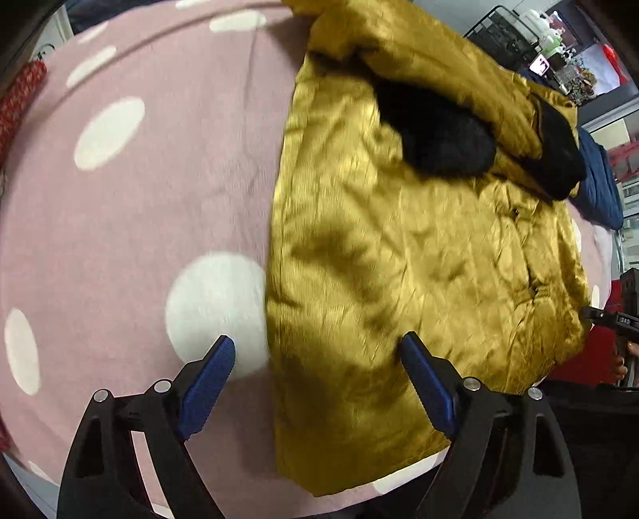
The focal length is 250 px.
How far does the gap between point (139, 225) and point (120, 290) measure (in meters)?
0.034

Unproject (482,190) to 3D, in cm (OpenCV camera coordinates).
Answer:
(13.8, -6.5, 16.5)

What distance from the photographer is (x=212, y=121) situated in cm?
11.7

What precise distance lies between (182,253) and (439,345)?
0.144m

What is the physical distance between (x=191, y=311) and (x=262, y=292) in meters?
0.035

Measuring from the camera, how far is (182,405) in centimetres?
6.1

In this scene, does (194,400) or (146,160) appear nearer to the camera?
(194,400)

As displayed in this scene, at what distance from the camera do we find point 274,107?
12.9 cm

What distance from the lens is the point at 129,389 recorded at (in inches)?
3.24

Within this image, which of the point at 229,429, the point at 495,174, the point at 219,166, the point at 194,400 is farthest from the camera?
the point at 495,174

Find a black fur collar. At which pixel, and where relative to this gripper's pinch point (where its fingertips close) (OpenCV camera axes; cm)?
(439,135), offset (7.9, -12.1, -0.2)

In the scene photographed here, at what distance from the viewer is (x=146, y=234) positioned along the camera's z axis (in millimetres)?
99

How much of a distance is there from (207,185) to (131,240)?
0.161 ft

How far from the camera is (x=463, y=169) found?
14.2 centimetres

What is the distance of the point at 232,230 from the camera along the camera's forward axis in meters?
0.110

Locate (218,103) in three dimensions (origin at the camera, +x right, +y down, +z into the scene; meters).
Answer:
(-0.064, -0.105, 0.120)

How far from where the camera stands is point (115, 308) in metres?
0.088

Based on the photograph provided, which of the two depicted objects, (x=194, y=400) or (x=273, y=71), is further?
(x=273, y=71)

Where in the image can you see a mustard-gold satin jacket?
(399, 259)

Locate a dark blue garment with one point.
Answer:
(600,188)
